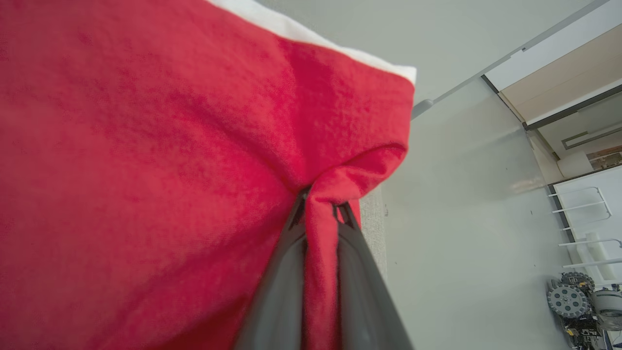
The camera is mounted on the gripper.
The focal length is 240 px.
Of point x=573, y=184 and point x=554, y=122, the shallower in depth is point x=573, y=184.
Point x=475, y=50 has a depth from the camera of 62 cm.
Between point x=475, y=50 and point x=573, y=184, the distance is 340 cm.
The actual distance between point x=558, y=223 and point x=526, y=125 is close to 144 cm.
